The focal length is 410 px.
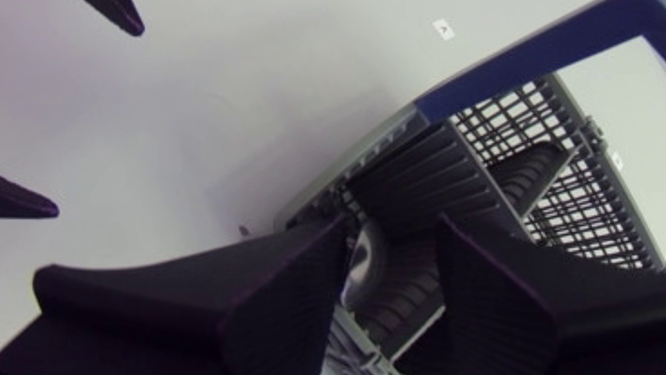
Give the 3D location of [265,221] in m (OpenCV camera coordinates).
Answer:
(-0.039, 0.020, 0.232)

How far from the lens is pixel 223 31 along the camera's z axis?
0.809ft

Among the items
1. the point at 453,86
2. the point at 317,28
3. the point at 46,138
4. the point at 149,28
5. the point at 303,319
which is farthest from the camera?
the point at 317,28

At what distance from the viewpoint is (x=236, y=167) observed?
0.233m

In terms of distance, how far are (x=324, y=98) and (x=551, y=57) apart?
0.608 feet

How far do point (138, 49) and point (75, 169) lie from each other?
0.083 m

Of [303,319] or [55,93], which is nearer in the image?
[303,319]

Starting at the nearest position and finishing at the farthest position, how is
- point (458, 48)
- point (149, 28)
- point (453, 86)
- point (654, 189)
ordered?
1. point (453, 86)
2. point (149, 28)
3. point (458, 48)
4. point (654, 189)

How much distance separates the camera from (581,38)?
78 mm

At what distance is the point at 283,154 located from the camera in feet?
0.800

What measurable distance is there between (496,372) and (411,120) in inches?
3.68

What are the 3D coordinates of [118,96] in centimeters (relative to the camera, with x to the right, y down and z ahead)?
(-12.9, -4.7, 21.7)

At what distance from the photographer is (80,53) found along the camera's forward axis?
212mm

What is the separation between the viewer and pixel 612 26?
0.070 metres

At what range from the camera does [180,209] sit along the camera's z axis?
21.8 centimetres

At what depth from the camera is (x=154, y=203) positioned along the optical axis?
8.42 inches

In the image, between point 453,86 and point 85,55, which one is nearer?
point 453,86

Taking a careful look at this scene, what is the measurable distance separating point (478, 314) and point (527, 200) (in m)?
0.105

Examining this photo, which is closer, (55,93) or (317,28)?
(55,93)

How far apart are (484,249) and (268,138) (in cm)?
18.6

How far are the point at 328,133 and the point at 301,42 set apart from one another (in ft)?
0.215

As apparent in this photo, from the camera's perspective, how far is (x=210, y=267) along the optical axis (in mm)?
66

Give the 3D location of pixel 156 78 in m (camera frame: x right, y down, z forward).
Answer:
(-0.108, -0.061, 0.227)
